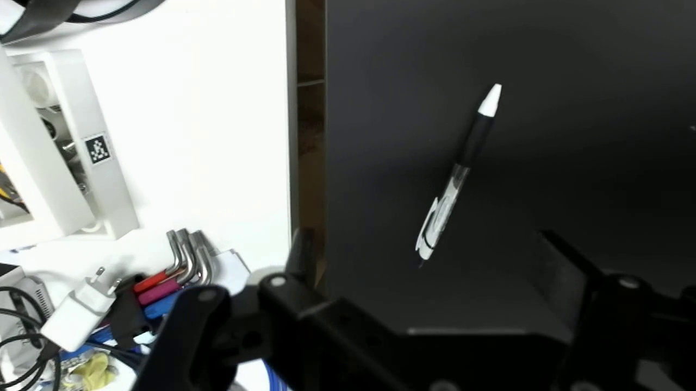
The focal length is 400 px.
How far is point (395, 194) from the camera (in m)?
0.288
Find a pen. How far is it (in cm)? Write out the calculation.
Position in the image: (443, 204)
Edge pixels: (419, 255), (500, 85)
Size in the image = sqrt((500 - 419)**2 + (255 - 85)**2) = 188 px
Real size ~ 12.9 cm
Depth = focal length * real size / size in the image = 400 * 12.9 / 188 = 27.4 cm
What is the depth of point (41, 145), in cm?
29.9
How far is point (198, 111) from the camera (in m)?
0.325
